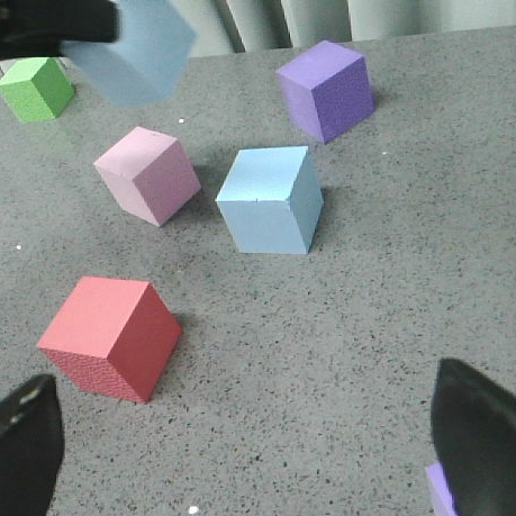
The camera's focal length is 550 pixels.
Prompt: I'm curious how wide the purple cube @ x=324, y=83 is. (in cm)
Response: 8.4 centimeters.

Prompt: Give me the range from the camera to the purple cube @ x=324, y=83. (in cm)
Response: 48.3 centimeters.

